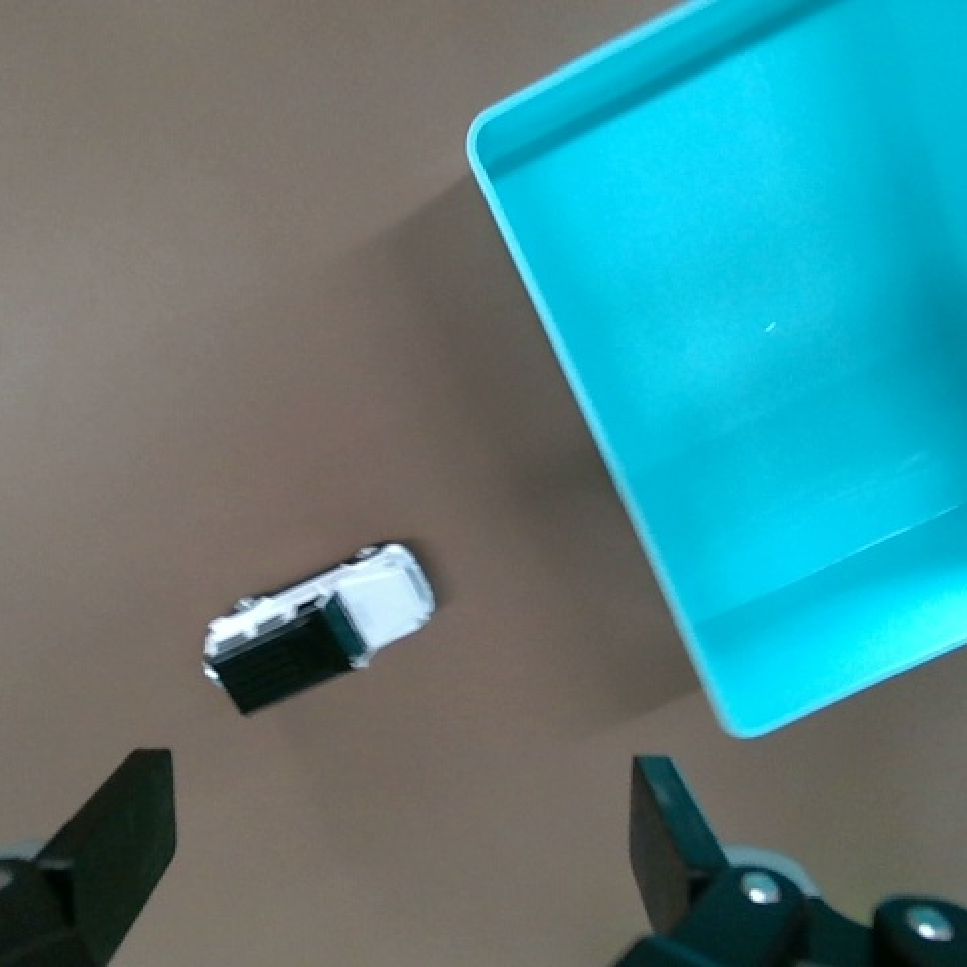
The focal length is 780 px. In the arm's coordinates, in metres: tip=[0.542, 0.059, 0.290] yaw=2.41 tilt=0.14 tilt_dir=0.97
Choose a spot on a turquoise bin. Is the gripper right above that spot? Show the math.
Turquoise bin: at (802, 222)
Going straight down, the gripper lands at: (426, 460)
Error right in the image ≈ 0.205 m
Error up in the image ≈ 0.129 m
Image right, in the arm's axes = (cos(yaw), sin(yaw)) = (cos(2.41), sin(2.41)) = (-0.744, 0.668)
Image up, in the arm's axes = (-sin(yaw), cos(yaw)) = (-0.668, -0.744)
Move = error right * image right + error up * image up = 0.205 * (-0.744, 0.668) + 0.129 * (-0.668, -0.744) = (-0.239, 0.041) m
Target = tip + move = (0.542, 0.059) + (-0.239, 0.041) = (0.303, 0.100) m
Length of the move = sqrt((-0.239)^2 + 0.041^2) = 0.242 m
Lined up (within 0.02 m)? 0.242 >= 0.02, so no
